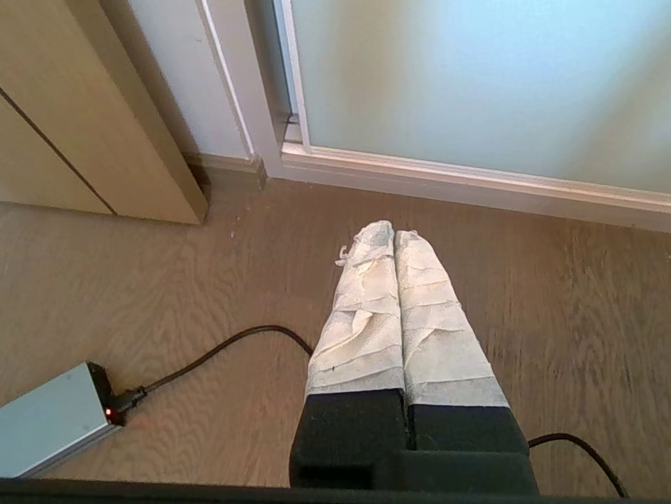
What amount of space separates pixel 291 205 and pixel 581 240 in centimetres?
52.9

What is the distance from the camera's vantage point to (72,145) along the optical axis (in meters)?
0.628

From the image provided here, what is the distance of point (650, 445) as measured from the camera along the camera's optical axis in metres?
0.650

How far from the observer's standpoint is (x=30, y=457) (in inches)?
24.59

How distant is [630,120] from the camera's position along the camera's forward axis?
0.609m

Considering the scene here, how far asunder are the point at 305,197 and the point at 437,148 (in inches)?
10.15

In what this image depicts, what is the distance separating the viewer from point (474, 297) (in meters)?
0.758

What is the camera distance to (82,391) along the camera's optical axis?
2.172 feet

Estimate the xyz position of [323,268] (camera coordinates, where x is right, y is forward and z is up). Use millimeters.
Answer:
(-20, 789, -29)

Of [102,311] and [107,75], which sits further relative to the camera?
[102,311]

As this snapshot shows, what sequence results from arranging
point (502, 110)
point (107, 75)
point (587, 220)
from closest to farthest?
point (107, 75) → point (502, 110) → point (587, 220)

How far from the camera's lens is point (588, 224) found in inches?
31.96

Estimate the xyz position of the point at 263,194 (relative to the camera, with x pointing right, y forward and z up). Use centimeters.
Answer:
(-13.3, 85.7, 10.7)

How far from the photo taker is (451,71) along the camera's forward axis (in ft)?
1.951

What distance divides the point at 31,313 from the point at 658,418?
1.025 meters

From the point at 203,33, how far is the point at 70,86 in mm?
167

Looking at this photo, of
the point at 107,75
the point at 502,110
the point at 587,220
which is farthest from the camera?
the point at 587,220

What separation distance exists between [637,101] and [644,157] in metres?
0.127

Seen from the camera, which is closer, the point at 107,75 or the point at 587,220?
the point at 107,75

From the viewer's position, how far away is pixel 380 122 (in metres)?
0.714

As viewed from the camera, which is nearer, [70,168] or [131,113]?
[131,113]

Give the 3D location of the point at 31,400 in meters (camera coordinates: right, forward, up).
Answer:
(-0.441, 0.658, -0.215)

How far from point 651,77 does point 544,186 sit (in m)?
0.249
